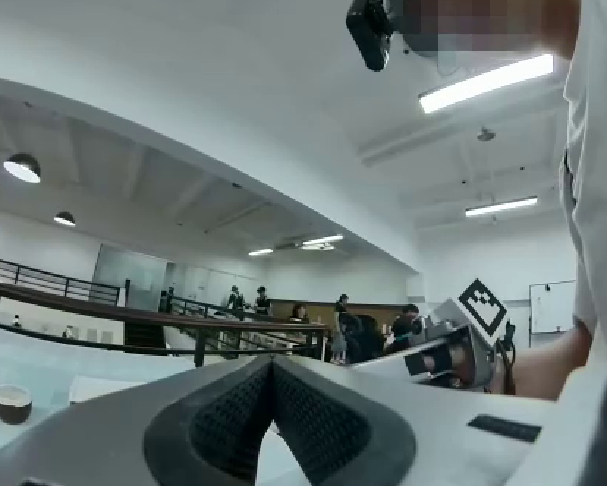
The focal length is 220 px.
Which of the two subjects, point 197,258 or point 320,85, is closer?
point 320,85

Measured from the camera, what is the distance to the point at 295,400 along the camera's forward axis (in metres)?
0.087

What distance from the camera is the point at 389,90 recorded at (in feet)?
7.595

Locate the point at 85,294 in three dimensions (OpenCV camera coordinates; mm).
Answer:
(-5855, 1421, 4225)

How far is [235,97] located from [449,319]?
7.500 ft

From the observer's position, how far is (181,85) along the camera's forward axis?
1396mm

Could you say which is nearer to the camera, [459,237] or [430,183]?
[430,183]

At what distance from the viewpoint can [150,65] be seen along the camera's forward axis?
1.210 metres

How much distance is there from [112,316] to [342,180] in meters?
2.788

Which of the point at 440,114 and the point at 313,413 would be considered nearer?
the point at 313,413

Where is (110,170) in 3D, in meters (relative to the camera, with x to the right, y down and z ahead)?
(-4.271, -1.695, 3.747)

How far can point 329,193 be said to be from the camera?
2.563 meters

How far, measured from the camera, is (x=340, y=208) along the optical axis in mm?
2681

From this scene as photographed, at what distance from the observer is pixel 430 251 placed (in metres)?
4.787

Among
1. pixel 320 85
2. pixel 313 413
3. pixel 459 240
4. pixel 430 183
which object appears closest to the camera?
pixel 313 413

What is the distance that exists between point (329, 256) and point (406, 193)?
2.686 meters

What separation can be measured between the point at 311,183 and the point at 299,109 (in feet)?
3.223

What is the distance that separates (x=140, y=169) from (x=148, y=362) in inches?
179.09

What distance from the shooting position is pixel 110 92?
983 millimetres

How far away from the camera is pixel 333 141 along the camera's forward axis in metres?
2.862

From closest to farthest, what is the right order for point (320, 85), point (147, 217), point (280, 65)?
point (280, 65) → point (320, 85) → point (147, 217)

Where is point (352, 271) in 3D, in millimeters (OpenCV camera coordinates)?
(1282, 738, 5724)

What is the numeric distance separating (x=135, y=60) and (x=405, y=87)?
274.6cm
